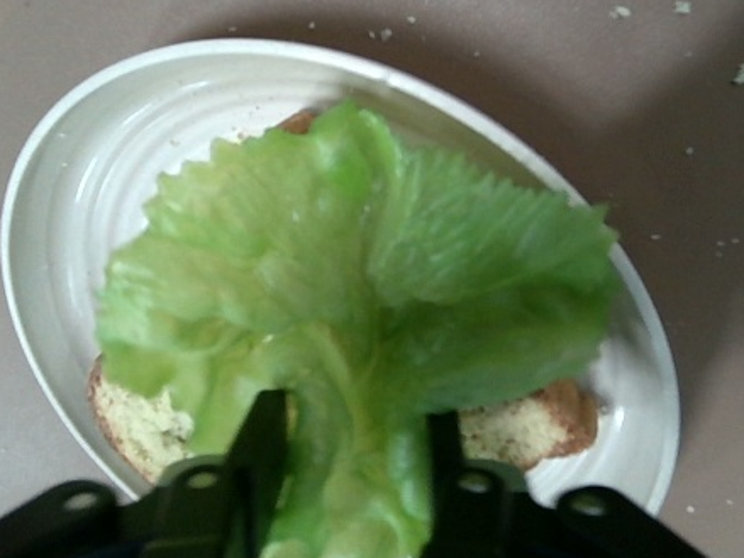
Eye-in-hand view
- Estimate the left/right move needed to align the gripper with the plate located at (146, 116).
- Left by 56 millimetres.
- distance from fingertips to the lettuce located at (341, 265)?
- ~53 millimetres.
- For the tool to point directly at the plate, does it move up or down in the camera picture?
- Up.
- How far must I push the gripper forward so the fingertips line up with the plate?
- ~16 millimetres.
